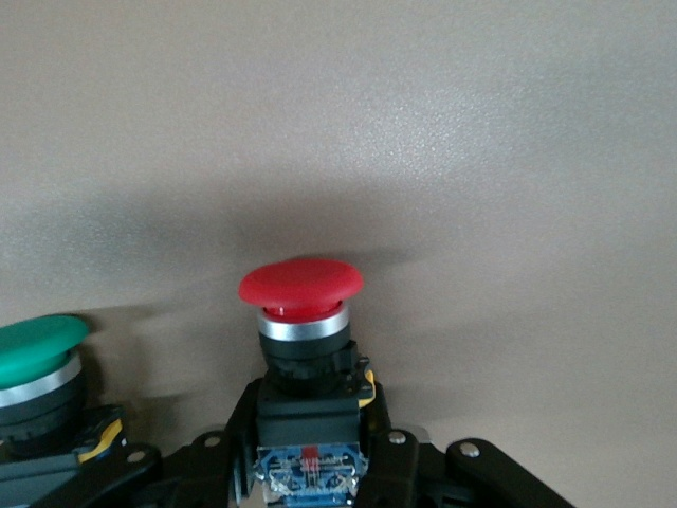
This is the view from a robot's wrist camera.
In real life, the red button seen at 297,290 is about 4 cm long.
